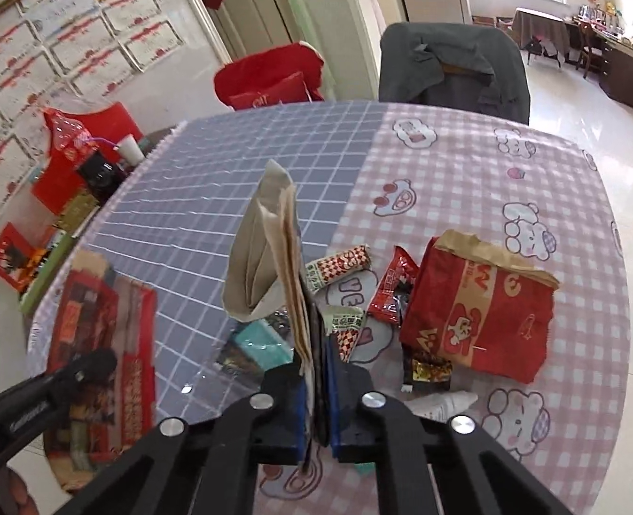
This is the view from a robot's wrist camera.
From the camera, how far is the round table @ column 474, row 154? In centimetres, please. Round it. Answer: The round table @ column 474, row 154 sits about 33 centimetres away.
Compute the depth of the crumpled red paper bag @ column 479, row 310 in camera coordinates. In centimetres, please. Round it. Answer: 17 centimetres or so.
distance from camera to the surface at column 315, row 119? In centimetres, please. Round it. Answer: The camera is 50 centimetres from the surface at column 315, row 119.
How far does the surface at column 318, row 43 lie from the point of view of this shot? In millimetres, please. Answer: 1753 millimetres from the camera.
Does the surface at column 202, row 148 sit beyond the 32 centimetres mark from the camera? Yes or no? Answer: Yes.
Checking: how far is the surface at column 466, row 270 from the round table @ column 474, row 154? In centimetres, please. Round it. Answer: About 25 centimetres.
